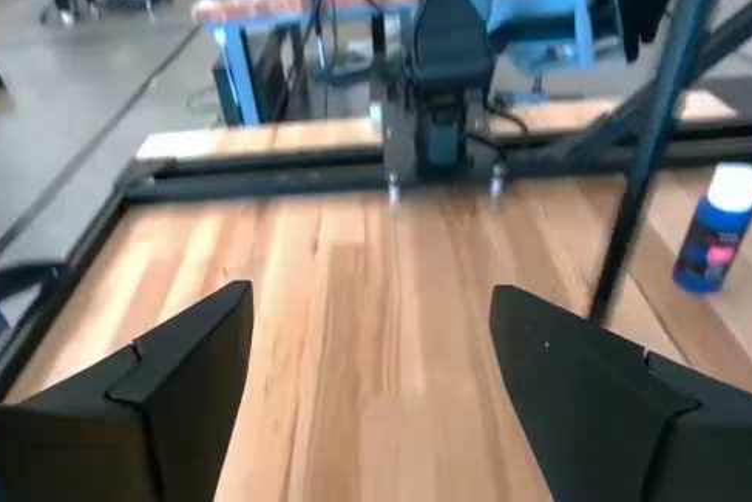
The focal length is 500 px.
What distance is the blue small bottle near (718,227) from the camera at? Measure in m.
0.351 metres
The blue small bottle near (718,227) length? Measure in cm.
10.4 centimetres
